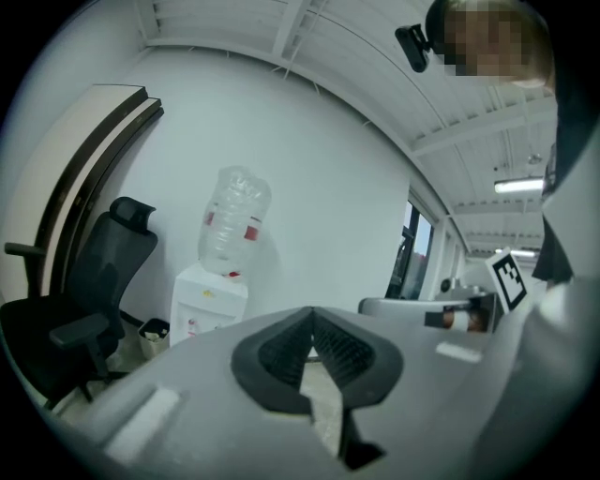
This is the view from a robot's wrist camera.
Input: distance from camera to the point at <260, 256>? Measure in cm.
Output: 97 centimetres
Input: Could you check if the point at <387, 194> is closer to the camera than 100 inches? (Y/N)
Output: Y
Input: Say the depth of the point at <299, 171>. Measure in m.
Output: 1.06 metres
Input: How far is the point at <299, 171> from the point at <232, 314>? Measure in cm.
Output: 105 centimetres
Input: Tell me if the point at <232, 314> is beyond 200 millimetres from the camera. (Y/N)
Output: Y
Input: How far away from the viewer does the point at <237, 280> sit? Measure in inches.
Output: 23 inches
